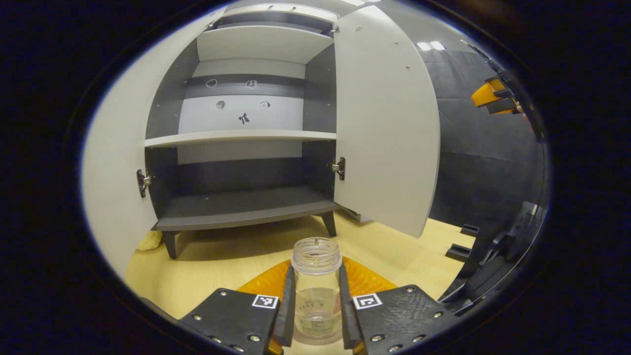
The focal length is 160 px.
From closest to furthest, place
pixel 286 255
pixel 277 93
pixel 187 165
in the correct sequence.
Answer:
pixel 286 255
pixel 187 165
pixel 277 93

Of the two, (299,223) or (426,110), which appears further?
(299,223)

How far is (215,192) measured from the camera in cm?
47.3

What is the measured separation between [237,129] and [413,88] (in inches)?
22.52

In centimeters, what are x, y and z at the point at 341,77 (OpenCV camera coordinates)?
(7.4, -32.2, 34.5)

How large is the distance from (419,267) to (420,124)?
360mm

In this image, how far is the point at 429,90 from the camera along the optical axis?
159 millimetres

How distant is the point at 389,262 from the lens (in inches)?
12.08

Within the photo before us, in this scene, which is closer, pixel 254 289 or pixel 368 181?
pixel 254 289

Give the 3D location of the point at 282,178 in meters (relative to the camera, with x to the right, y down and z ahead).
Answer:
(-0.129, -0.007, 0.608)

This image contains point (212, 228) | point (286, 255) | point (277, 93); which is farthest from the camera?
point (277, 93)

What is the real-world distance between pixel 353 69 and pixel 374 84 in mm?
107

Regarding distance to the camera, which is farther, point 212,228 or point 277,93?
point 277,93

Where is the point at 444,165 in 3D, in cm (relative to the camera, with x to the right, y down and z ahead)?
(88.6, -10.8, 80.5)

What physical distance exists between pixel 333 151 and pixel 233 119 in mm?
406

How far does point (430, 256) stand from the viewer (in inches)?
11.58

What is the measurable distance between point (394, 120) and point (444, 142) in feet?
2.89

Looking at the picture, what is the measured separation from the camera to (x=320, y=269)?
0.10 m

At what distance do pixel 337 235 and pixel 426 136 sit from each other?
1.270 ft

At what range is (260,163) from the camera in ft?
1.83

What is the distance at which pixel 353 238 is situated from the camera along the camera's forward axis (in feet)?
1.42

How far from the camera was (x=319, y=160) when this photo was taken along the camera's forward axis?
0.50 meters

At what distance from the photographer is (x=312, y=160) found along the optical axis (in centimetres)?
54.6
